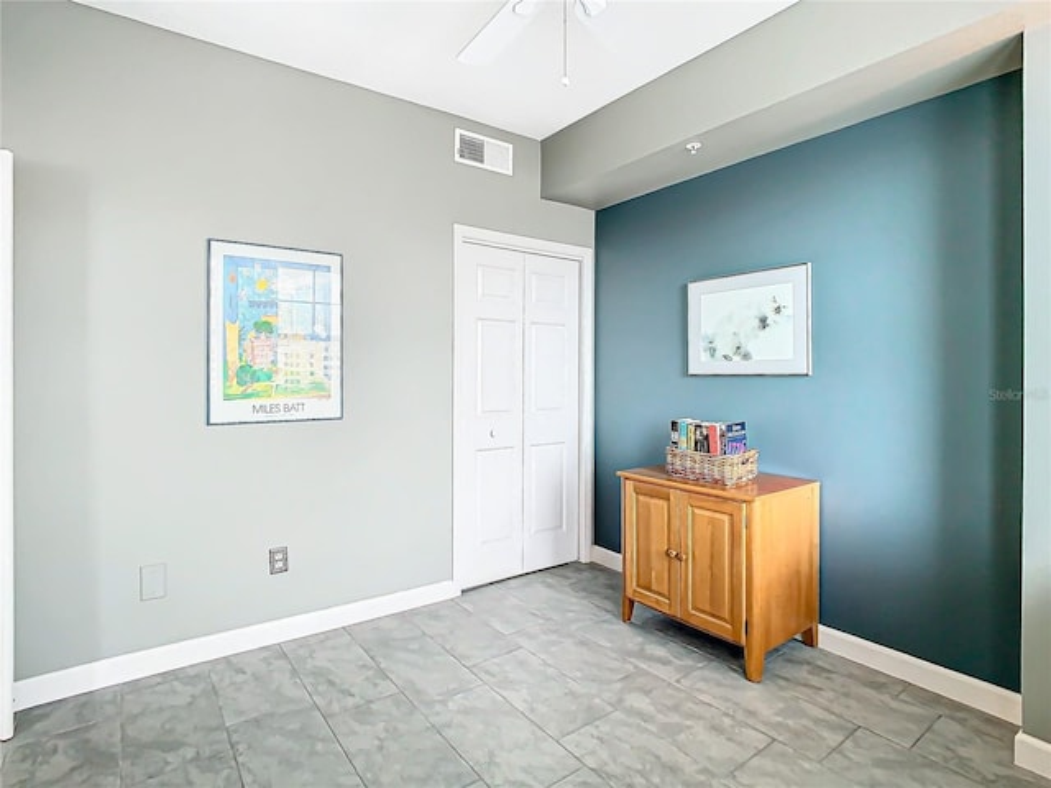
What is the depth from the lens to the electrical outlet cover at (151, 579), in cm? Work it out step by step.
Opposite edges: (153, 563), (153, 601)
Physical size parallel to the image plane ≈ 15.7 cm
Size in the image = 601 − 563 = 38 px
Focal length ≈ 590 px
Depth = focal length × physical size ÷ size in the image = 590 × 15.7 ÷ 38 = 243.8 cm
